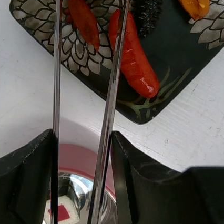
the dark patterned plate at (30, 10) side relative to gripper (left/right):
Left.
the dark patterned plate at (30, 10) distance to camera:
21 centimeters.
